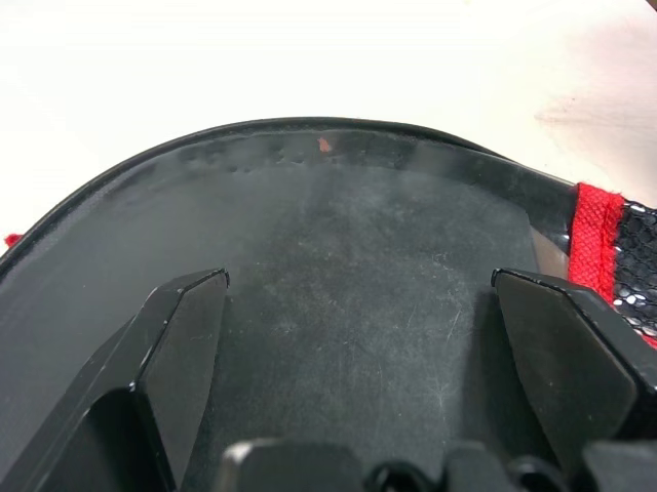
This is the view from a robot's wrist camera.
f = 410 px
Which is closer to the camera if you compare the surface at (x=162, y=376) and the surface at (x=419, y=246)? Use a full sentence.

Of the two, the surface at (x=162, y=376) and the surface at (x=419, y=246), the one nearest the camera is the surface at (x=162, y=376).

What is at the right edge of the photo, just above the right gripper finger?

It is a piece of black mesh with a red fabric trim.

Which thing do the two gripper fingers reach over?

The gripper fingers are over a dark object with a curved rim and a scuffed surface.

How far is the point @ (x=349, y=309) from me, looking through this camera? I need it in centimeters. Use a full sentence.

Judging by eye, the point @ (x=349, y=309) is 10.4 centimeters from the camera.

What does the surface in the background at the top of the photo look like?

It is a pale, nearly white surface that is brightly lit.

